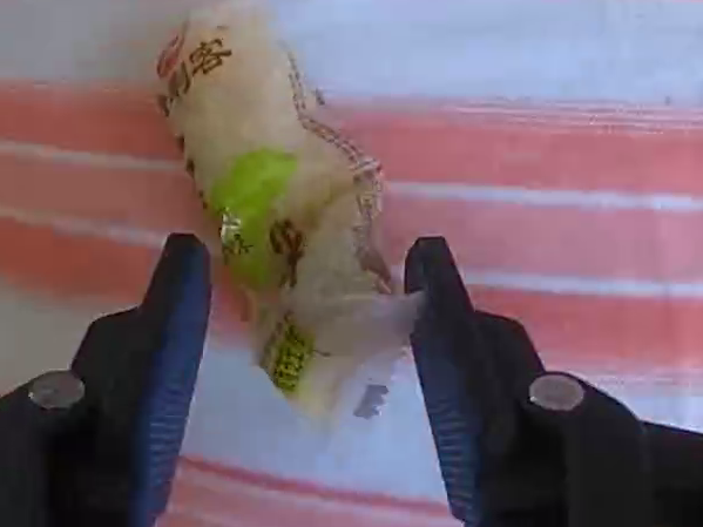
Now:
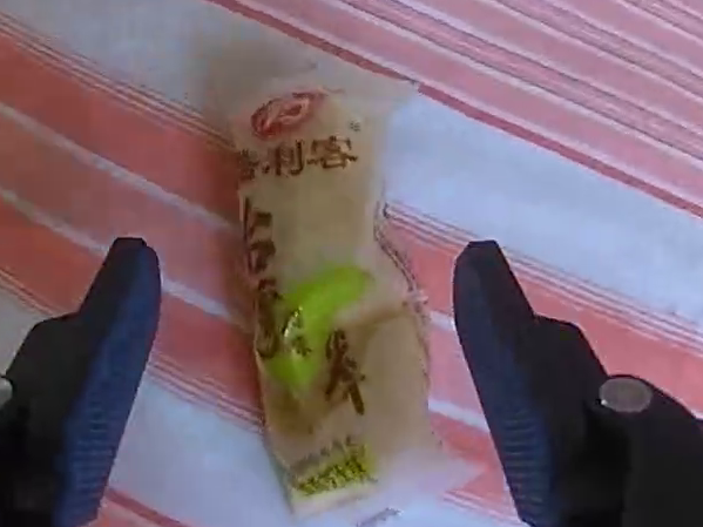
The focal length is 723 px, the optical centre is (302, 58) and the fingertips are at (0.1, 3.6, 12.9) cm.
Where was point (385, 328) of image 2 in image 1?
[332, 208]
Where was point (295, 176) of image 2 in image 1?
[188, 92]
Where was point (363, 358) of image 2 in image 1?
[310, 241]
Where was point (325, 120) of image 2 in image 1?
[196, 33]
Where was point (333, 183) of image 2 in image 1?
[222, 84]
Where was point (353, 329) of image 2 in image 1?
[298, 216]
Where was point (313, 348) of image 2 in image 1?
[254, 242]
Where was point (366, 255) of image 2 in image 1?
[283, 139]
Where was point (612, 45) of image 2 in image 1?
out of view
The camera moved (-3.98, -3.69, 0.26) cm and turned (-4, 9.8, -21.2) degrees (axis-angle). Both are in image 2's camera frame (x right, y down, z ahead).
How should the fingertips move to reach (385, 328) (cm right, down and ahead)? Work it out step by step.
Match in image 1: (332, 208)
Lens distortion: significant, but it mostly cancels in the depth
Corrected for the turn = (332, 208) rotated by (4, -9.8, 21.2) degrees = (164, 137)
Shift in x = 164 - 385 = -221 px
Pixels from centre = 164 - 302 = -138 px
Depth = (focal length · move right - pixels from centre · move ahead) / shift = (723 · (-3.98) - (-138) · 0.26) / (-221) = (-2877.54 - (-35.88)) / (-221) = -2841.66 / (-221) = 12.9 cm
Right of the camera ≈ 1.6 cm
Down from the camera ≈ 5.1 cm
From the fingertips = (right, down, depth) - fingertips = (1.6, 5.1, 12.9) - (0.1, 3.6, 12.9) = (1.5, 1.5, 0.0) cm
Between the fingers? maybe
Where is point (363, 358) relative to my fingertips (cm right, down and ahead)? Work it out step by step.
Match in image 1: (310, 241)
Lens distortion: significant, but it mostly cancels in the depth
Corrected for the turn = (310, 241) rotated by (4, -9.8, 21.2) degrees = (131, 160)
Shift in x = 131 - 363 = -232 px
Pixels from centre = 131 - 302 = -171 px
Depth = (focal length · move right - pixels from centre · move ahead) / shift = (723 · (-3.98) - (-171) · 0.26) / (-232) = (-2877.54 - (-44.46)) / (-232) = -2833.08 / (-232) = 12.2 cm
Right of the camera ≈ 1.1 cm
Down from the camera ≈ 5.4 cm
From the fingertips = (right, down, depth) - fingertips = (1.1, 5.4, 12.2) - (0.1, 3.6, 12.9) = (1.0, 1.8, -0.7) cm
Between the fingers? maybe
